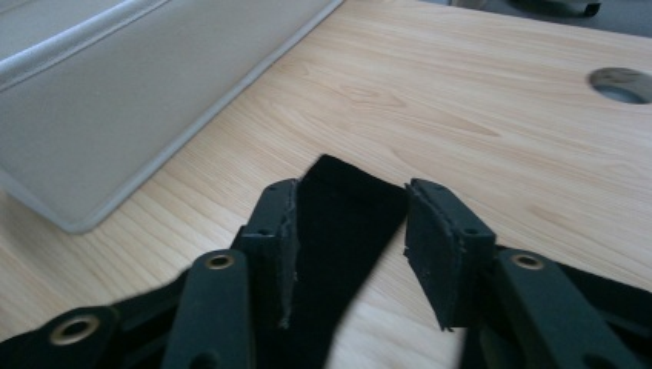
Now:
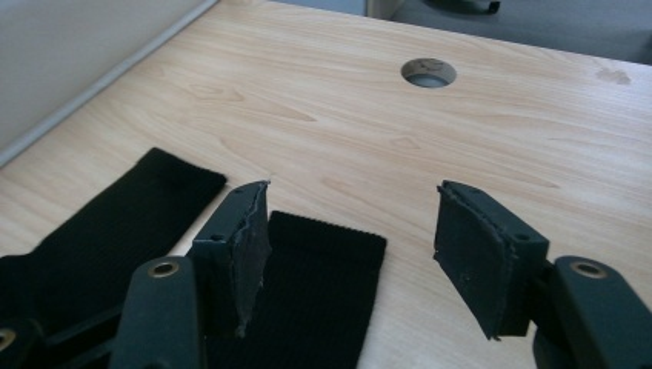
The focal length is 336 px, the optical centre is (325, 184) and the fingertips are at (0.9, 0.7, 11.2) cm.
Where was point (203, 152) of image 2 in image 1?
[376, 163]
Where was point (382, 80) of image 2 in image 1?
[566, 92]
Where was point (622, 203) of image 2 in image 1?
out of view
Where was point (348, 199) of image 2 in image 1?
[571, 236]
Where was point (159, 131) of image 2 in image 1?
[318, 135]
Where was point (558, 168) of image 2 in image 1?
out of view
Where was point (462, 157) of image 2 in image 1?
out of view
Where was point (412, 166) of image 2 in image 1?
[643, 200]
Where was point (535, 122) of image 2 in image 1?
out of view
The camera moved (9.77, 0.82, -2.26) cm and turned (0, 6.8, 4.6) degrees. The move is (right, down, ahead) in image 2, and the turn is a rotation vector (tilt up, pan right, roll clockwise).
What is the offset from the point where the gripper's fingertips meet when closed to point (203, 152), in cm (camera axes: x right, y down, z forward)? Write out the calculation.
Same point in image 1: (376, 163)
Lens distortion: small
Without the rotation = (376, 163) rotated by (0, -6.8, -4.6) degrees = (334, 161)
Shift in x = 334 − 203 = 131 px
Pixels from centre = 334 − 325 = 9 px
Depth = (focal length × move right − pixels from centre × move ahead) / shift = (336 × 9.77 − 9 × (-2.26)) / 131 = (3282.72 − (-20.34)) / 131 = 3303.06 / 131 = 25.2 cm
Right of the camera = (x − centre x) × depth / focal length = (203 − 325) × 25.2 / 336 = -9.2 cm
Down from the camera = (y − centre y) × depth / focal length = (152 − 184) × 25.2 / 336 = -2.4 cm
Offset = (right, down, depth) − fingertips = (-9.2, -2.4, 25.2) − (0.9, 0.7, 11.2) = (-10.1, -3.1, 14.0) cm
Between the fingers? no
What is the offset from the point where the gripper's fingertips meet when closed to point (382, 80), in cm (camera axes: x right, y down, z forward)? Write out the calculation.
Same point in image 1: (566, 92)
Lens distortion: small
Without the rotation = (566, 92) rotated by (0, -6.8, -4.6) degrees = (503, 82)
Shift in x = 503 − 382 = 121 px
Pixels from centre = 503 − 325 = 178 px
Depth = (focal length × move right − pixels from centre × move ahead) / shift = (336 × 9.77 − 178 × (-2.26)) / 121 = (3282.72 − (-402.28)) / 121 = 3685 / 121 = 30.5 cm
Right of the camera = (x − centre x) × depth / focal length = (382 − 325) × 30.5 / 336 = 5.2 cm
Down from the camera = (y − centre y) × depth / focal length = (80 − 184) × 30.5 / 336 = -9.4 cm
Offset = (right, down, depth) − fingertips = (5.2, -9.4, 30.5) − (0.9, 0.7, 11.2) = (4.3, -10.1, 19.3) cm
Between the fingers? no
